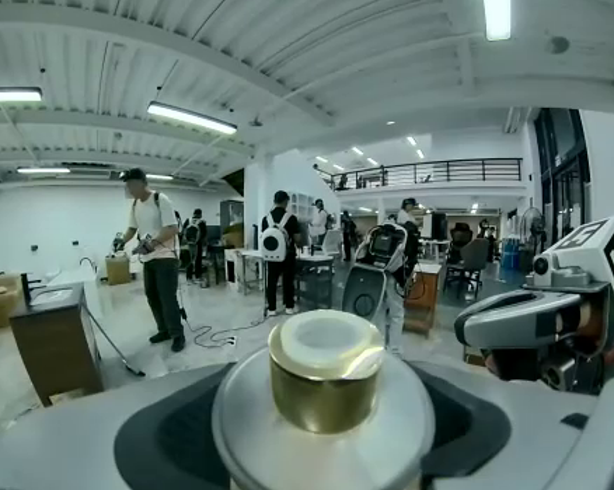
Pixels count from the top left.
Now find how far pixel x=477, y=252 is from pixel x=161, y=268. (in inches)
142.4 in or so.
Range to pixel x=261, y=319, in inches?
Depth: 105.9 in.
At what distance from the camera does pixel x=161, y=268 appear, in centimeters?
It's about 181.5 cm away.
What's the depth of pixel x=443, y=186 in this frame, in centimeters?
I'd estimate 662.4 cm.
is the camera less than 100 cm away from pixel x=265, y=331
No
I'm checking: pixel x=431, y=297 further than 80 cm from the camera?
Yes
